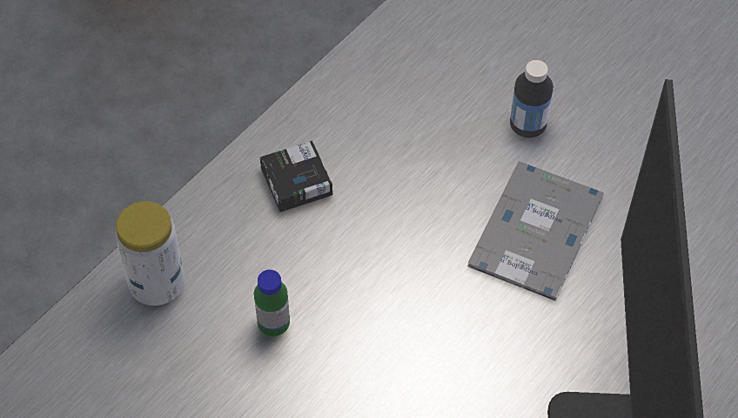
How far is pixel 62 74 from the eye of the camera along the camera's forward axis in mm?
3084

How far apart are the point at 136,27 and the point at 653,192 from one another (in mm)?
1819

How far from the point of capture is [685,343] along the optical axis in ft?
4.51

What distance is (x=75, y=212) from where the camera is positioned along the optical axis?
2.89m

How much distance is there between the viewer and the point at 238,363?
6.112ft

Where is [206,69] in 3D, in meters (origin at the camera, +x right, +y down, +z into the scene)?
(-0.350, -0.301, 3.093)

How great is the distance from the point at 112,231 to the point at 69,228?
0.287 ft

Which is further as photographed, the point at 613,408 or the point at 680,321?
the point at 613,408

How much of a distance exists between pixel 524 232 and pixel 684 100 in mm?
344

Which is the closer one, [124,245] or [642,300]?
[642,300]

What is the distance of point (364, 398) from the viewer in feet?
6.02

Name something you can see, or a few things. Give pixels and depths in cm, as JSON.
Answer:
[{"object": "book", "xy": [536, 230], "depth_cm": 196.8}, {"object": "bottle", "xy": [271, 304], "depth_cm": 182.0}]

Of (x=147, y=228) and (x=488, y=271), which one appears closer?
(x=147, y=228)

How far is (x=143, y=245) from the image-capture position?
1789mm

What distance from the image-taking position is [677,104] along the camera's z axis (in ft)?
6.90

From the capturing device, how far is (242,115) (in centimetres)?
302.4

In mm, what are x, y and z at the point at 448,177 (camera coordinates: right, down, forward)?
(112, -45, 2029)

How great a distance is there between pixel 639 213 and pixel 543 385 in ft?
0.98
